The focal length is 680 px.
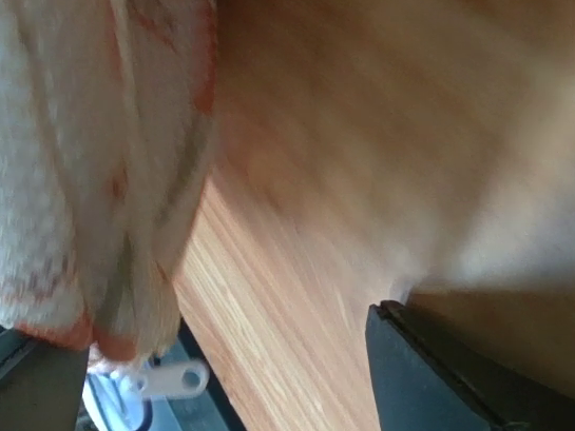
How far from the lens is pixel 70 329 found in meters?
0.122

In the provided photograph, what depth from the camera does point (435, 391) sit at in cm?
10.1

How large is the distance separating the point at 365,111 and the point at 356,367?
0.077 meters

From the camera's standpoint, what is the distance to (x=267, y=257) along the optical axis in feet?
0.711

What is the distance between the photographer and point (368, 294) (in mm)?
163

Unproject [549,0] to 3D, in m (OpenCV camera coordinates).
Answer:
(0.033, -0.027, 0.090)

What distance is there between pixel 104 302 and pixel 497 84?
0.078m

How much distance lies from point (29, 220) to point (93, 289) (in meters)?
0.023

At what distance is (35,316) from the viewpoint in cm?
11.4

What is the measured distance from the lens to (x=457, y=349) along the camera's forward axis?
0.367 ft

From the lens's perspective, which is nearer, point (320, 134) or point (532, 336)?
point (532, 336)

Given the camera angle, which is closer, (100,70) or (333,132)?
(100,70)

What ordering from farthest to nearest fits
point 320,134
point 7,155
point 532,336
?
1. point 320,134
2. point 532,336
3. point 7,155

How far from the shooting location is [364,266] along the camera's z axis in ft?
0.527

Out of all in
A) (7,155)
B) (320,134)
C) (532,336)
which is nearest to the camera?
(7,155)

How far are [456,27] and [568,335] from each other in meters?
0.050

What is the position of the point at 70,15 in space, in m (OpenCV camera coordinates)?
(-0.029, -0.027, 0.090)

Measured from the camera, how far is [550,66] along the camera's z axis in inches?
3.71

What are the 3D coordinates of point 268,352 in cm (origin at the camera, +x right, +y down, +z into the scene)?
(-0.8, 5.1, 25.3)

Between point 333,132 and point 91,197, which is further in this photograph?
point 333,132

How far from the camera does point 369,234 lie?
15.3 cm

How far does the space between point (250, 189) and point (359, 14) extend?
0.296ft

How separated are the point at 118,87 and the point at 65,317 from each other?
1.69 inches
